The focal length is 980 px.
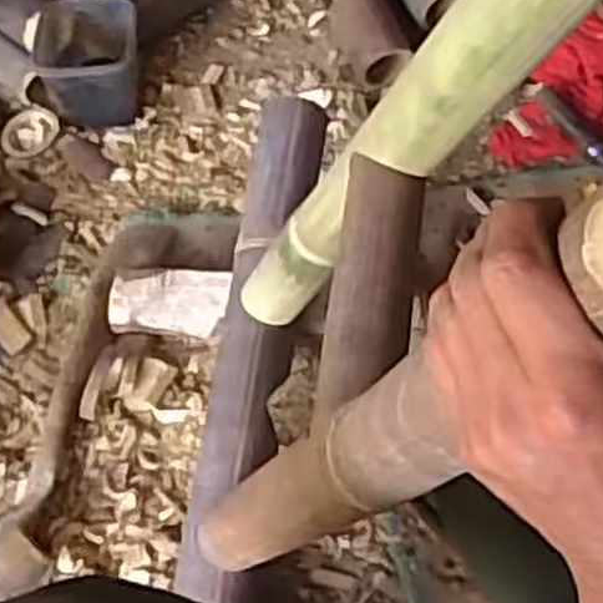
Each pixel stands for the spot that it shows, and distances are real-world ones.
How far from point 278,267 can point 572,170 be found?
1.375ft

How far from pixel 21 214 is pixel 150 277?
21.8cm

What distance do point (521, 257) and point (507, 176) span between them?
0.800 m

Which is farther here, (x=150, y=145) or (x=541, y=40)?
(x=150, y=145)

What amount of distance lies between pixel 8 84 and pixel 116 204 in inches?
8.91

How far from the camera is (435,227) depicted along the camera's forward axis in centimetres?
106.1

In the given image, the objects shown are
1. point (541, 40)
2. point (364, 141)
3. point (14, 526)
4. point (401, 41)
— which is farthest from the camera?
point (401, 41)

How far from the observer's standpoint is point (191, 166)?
45.30 inches

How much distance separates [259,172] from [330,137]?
215 millimetres

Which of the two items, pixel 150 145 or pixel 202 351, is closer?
pixel 202 351

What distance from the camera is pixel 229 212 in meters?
1.117

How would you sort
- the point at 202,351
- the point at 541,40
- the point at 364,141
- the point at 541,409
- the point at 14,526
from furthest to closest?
the point at 202,351
the point at 14,526
the point at 364,141
the point at 541,40
the point at 541,409

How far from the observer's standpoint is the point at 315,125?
1.000 metres

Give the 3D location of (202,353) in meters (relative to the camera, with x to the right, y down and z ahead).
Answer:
(-0.099, 0.050, 1.022)

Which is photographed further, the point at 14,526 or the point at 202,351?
the point at 202,351

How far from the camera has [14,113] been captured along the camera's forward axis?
120.4cm

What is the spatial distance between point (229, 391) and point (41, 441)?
198 millimetres

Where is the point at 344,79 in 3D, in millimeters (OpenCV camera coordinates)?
(53, -272, 1174)

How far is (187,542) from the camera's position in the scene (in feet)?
2.881

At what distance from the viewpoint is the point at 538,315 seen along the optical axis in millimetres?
301

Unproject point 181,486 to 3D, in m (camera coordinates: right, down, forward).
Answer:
(-0.113, 0.173, 0.971)

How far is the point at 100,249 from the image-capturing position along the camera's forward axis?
1.110 meters

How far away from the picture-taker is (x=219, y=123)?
3.880ft
